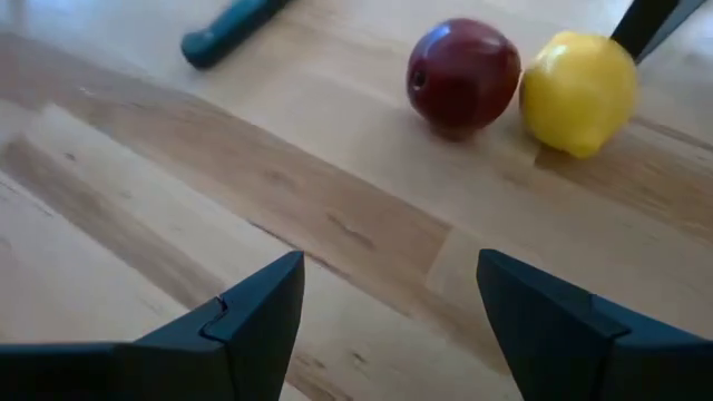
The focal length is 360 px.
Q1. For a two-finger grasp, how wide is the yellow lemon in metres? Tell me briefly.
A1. About 0.044 m.

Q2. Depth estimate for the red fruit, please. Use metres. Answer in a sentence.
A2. The camera is 0.145 m from the red fruit.

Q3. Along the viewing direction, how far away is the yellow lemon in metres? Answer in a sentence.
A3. The depth is 0.142 m.

